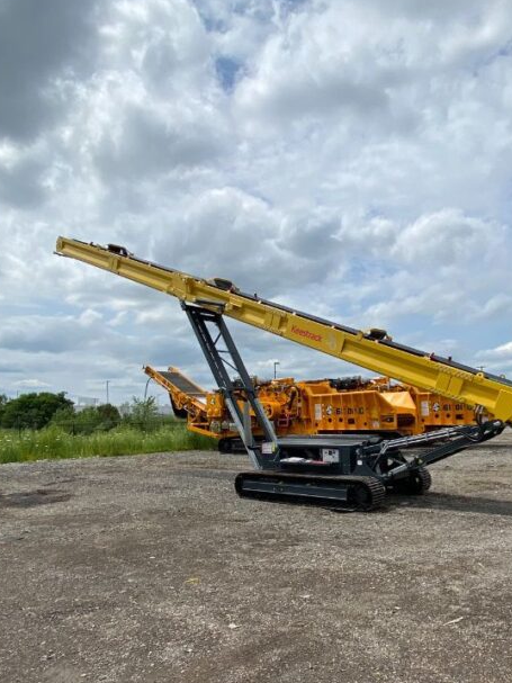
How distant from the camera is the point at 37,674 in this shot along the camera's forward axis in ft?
12.0

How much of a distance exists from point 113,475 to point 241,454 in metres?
5.37

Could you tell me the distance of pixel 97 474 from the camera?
44.8 feet

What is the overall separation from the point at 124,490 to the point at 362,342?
17.2 ft

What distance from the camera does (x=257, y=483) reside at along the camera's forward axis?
31.9ft

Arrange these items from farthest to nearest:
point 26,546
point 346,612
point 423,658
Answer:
point 26,546 → point 346,612 → point 423,658

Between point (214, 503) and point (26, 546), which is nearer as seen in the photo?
point (26, 546)

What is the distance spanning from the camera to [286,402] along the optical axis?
55.6 feet

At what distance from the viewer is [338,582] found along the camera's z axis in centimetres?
514

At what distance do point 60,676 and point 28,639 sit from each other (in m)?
0.74

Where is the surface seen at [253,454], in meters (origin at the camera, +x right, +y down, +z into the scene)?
(-0.03, 2.00, 10.27)

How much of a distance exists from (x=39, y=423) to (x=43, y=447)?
296 inches

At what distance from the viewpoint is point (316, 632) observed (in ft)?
13.1

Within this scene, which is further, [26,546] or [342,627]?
[26,546]

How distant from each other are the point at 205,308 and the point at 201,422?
781 centimetres

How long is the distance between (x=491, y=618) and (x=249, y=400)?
295 inches

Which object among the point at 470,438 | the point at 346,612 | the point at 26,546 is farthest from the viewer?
the point at 470,438

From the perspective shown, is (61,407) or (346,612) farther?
(61,407)

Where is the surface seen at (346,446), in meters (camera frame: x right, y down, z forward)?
(1.42, 1.66, 9.04)

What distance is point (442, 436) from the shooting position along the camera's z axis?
349 inches

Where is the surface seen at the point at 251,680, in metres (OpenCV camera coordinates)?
(-0.03, 2.05, 3.36)

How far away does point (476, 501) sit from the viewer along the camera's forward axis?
9086 mm

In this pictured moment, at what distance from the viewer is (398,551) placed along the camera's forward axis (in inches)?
240
